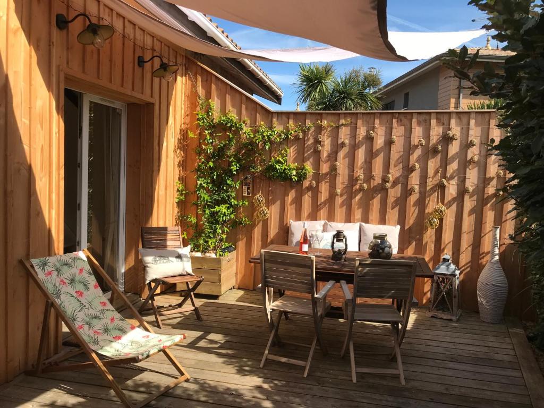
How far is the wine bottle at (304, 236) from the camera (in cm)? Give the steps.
Edges: (304, 221), (302, 254)
Actual size ≈ 33.5 cm
Size in the image = sqrt((304 - 302)^2 + (254 - 221)^2) = 33 px
Focal length ≈ 450 px
Depth = focal length * actual size / size in the image = 450 * 33.5 / 33 = 456.8 cm
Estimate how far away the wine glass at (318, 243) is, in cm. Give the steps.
Edges: (318, 231), (315, 255)
Actual size ≈ 30.3 cm
Size in the image = sqrt((318 - 315)^2 + (255 - 231)^2) = 24 px
Depth = focal length * actual size / size in the image = 450 * 30.3 / 24 = 568.1 cm
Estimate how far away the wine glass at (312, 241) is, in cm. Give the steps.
Edges: (312, 231), (311, 254)
Actual size ≈ 29.4 cm
Size in the image = sqrt((312 - 311)^2 + (254 - 231)^2) = 23 px
Depth = focal length * actual size / size in the image = 450 * 29.4 / 23 = 575.2 cm
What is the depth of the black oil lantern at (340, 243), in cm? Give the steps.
Edges: (339, 230), (339, 261)
Actual size ≈ 31.1 cm
Size in the image = 261 - 230 = 31 px
Depth = focal length * actual size / size in the image = 450 * 31.1 / 31 = 451.5 cm
